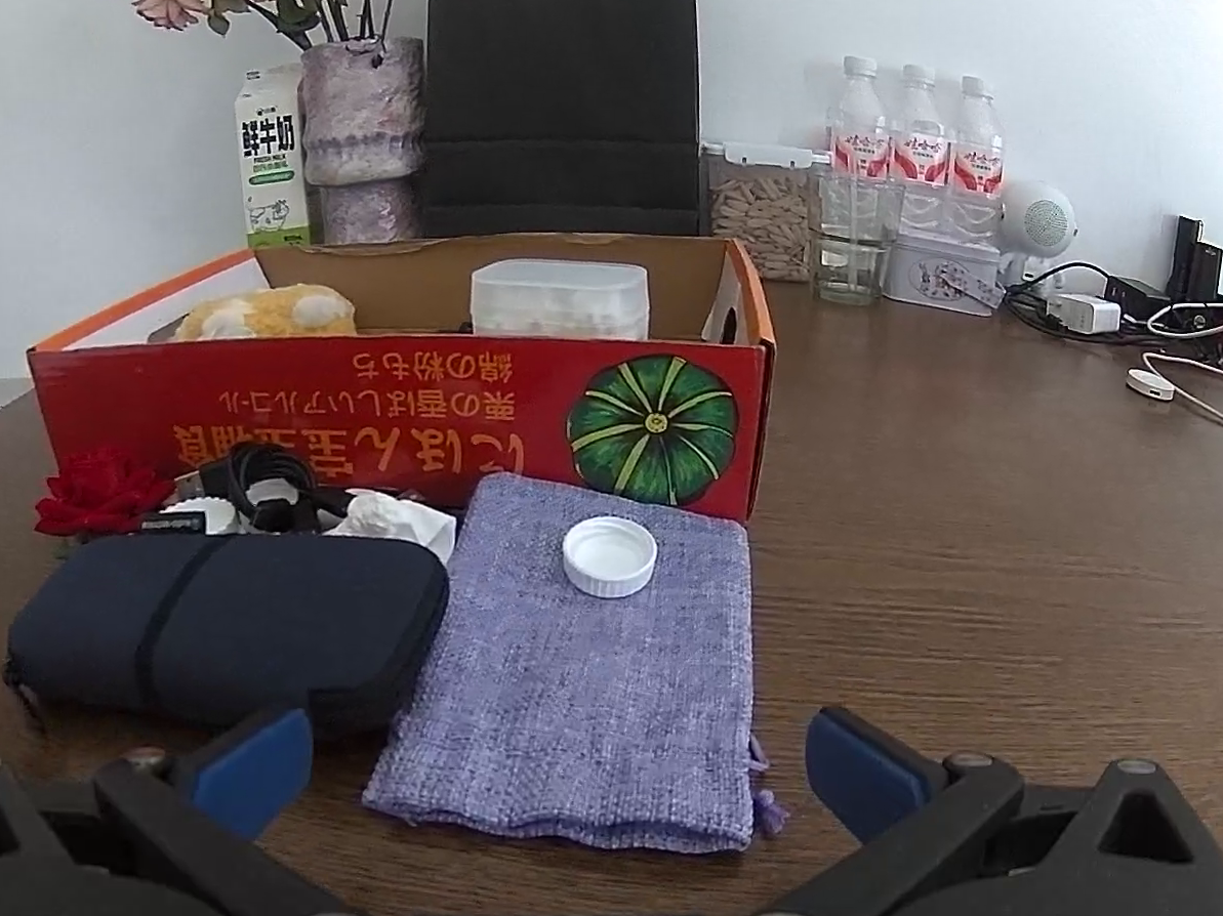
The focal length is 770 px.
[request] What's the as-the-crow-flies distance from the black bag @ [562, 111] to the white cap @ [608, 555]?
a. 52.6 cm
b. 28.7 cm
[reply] a
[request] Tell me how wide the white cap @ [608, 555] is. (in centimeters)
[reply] 3.0 cm
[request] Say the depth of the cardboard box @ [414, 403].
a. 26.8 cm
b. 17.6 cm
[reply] a
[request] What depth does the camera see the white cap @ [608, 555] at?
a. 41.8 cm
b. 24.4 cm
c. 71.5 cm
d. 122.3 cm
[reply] b
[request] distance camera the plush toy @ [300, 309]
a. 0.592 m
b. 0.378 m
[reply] b
